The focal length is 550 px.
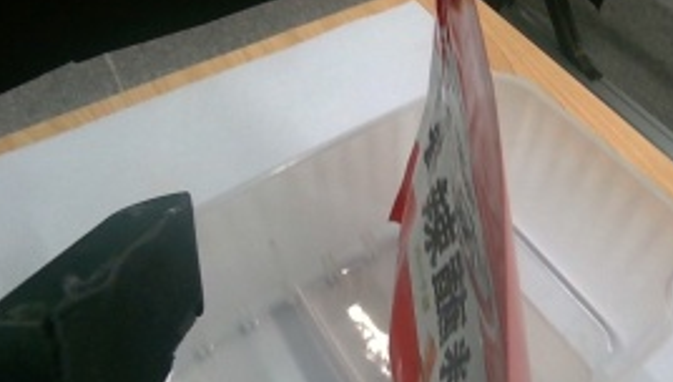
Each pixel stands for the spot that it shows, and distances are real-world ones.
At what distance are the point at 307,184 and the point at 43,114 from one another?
48.98 inches

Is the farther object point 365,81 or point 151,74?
point 151,74

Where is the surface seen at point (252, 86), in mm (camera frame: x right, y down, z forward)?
(-60, -76, 407)

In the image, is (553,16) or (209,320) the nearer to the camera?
(209,320)

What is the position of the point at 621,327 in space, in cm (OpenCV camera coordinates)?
(14.7, 7.1, 26.6)

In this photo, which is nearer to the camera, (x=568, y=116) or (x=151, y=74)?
(x=568, y=116)

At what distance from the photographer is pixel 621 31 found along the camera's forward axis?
1.401 meters

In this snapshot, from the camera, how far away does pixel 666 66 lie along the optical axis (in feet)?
4.300

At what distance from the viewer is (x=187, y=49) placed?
1401 mm

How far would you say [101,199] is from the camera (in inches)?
14.09

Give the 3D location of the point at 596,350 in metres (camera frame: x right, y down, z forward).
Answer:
(0.134, 0.082, 0.268)

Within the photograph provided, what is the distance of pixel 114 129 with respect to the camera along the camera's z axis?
39.2 centimetres

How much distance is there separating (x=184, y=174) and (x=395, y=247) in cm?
14.6

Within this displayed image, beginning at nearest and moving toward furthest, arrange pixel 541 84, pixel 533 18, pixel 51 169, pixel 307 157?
pixel 307 157, pixel 51 169, pixel 541 84, pixel 533 18

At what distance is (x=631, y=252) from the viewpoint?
0.238 meters

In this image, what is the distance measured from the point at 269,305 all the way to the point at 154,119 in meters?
0.172

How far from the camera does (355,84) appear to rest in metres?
0.400

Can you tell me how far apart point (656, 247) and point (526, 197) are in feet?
0.259

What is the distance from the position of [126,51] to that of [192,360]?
1275 mm

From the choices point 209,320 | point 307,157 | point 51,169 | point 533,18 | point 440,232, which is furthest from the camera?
point 533,18

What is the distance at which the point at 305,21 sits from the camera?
4.693 ft

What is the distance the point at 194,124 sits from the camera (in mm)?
389

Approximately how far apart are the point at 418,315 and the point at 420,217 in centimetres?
3.7
